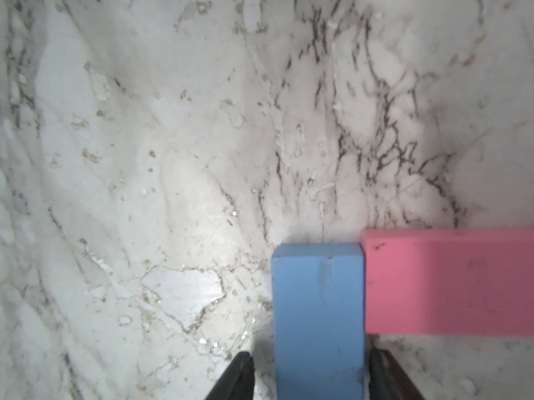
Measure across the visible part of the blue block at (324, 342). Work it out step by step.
Real span ≈ 2.8 cm
Endpoints: (274, 343), (364, 342)
Span in the image = √((364 - 274)² + (343 - 342)²) = 90 px
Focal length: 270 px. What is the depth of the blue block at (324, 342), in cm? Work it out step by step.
Depth = focal length × real span / span in the image = 270 × 2.8 / 90 = 8.4 cm
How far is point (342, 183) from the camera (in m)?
0.092
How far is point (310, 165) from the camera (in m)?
0.092
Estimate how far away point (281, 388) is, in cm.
8.7
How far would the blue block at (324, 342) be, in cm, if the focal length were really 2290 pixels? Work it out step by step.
Depth = focal length × real span / span in the image = 2290 × 2.8 / 90 = 71.2 cm
